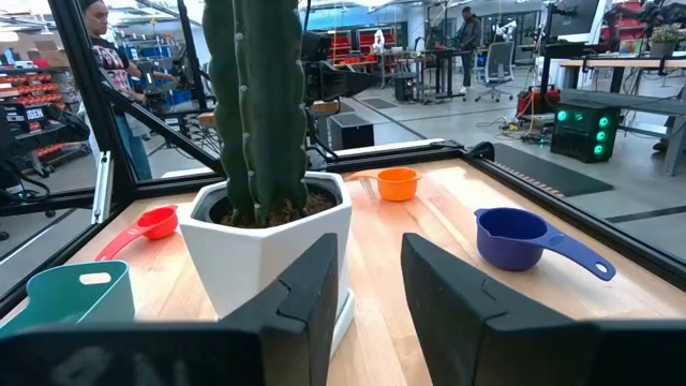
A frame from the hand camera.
Distance the end effector must still advance to draw even with the dark blue measuring cup?
236 millimetres
Before approaching the cactus at (258, 78), how far must I move horizontally and vertically to be lined up?
65 millimetres left / 45 millimetres up
Is the fingertip distance to the pot at (241, 256) shorter than 100 millimetres?
no
